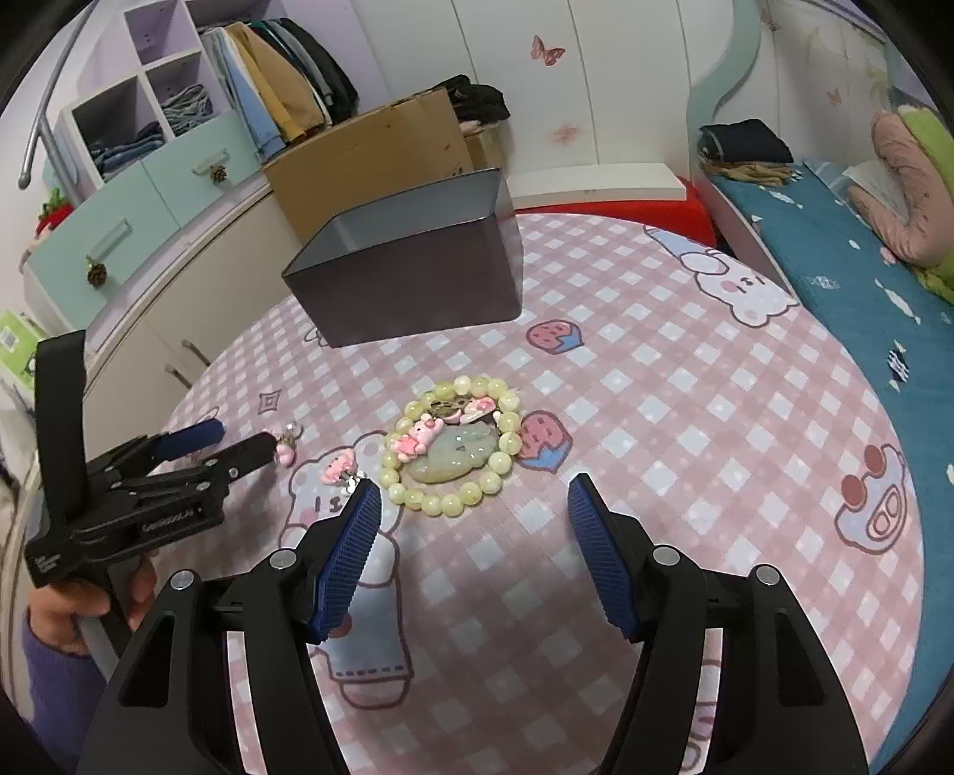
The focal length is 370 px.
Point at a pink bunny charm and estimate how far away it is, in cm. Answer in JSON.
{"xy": [415, 442], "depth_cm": 16.4}
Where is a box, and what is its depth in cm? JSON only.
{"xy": [432, 257], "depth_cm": 18.9}
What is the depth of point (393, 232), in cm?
27.6
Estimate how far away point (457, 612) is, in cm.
12.5
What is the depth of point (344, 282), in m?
0.208
